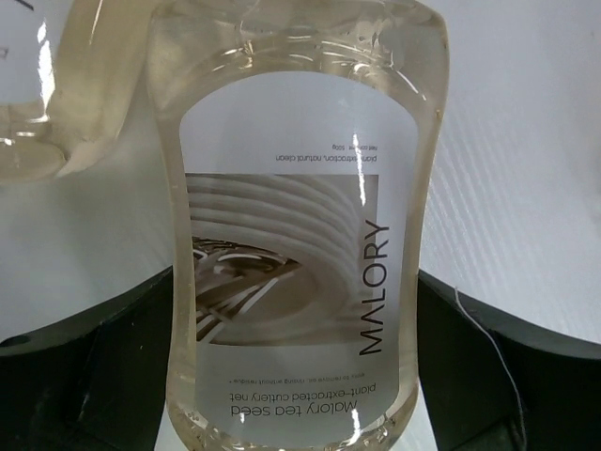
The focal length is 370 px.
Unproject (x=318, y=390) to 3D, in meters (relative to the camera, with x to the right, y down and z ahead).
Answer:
(0.005, 0.044, 0.100)

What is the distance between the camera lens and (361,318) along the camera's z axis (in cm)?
10.3

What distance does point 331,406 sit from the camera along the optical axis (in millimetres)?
101

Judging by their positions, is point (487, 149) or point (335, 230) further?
point (487, 149)

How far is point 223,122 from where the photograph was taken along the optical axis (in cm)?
9.6

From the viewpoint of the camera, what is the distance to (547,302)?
0.165 metres

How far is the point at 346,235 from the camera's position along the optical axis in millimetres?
99

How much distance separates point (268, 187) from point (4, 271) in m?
0.128

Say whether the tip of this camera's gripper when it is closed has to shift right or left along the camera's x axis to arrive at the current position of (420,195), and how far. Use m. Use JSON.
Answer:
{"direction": "right", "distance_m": 0.050}

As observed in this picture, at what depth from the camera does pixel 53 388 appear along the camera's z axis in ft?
0.226

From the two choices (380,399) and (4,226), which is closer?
(380,399)

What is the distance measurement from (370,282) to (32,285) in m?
0.140

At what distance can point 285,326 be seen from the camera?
99 millimetres

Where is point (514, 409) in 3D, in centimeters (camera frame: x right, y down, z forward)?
(4.3, 3.6, 7.3)

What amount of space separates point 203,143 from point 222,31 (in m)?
0.031

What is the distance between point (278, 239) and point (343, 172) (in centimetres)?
2.5

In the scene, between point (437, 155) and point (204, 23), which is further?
point (437, 155)

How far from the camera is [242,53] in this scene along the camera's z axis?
0.096 m

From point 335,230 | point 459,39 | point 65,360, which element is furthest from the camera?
point 459,39

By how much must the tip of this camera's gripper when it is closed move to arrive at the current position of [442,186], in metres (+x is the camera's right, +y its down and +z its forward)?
(0.060, -0.037, 0.002)

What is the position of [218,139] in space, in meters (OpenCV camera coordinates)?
(-0.022, -0.023, 0.096)

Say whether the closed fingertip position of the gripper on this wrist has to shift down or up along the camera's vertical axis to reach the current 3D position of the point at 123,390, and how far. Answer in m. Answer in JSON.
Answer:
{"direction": "down", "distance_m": 0.023}

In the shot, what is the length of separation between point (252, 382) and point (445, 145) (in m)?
0.115

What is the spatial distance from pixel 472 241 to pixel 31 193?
0.595 ft

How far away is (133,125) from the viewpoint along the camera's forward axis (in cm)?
13.9

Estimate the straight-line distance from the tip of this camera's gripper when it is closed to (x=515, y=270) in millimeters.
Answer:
97

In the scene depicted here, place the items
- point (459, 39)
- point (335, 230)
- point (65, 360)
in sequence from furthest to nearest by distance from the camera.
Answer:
point (459, 39) > point (335, 230) > point (65, 360)
